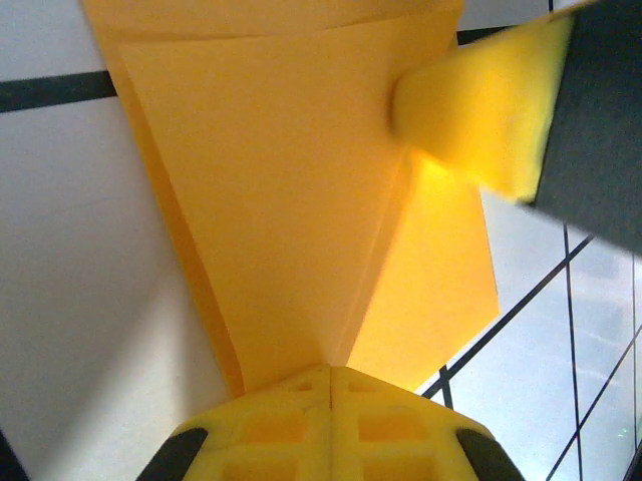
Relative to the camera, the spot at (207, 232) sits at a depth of 7.4 cm.
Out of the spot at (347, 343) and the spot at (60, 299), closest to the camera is the spot at (60, 299).
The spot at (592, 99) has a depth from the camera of 6.9 cm.
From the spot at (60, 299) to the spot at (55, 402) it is 1.6 cm.
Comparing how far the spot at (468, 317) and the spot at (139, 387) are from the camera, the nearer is the spot at (139, 387).
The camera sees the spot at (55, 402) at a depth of 6.1 cm.
